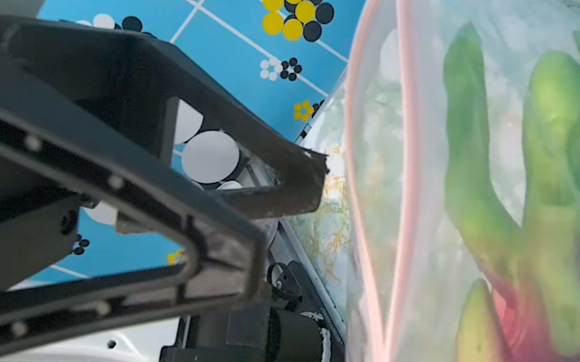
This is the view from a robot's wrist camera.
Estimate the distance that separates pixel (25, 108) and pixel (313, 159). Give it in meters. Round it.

0.09 meters

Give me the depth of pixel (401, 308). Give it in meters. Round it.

0.08 meters

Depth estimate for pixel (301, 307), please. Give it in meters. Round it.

0.48 meters

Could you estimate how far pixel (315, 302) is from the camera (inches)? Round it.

19 inches

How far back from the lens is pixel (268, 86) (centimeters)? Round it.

64 centimeters

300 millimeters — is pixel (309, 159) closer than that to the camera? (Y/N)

Y

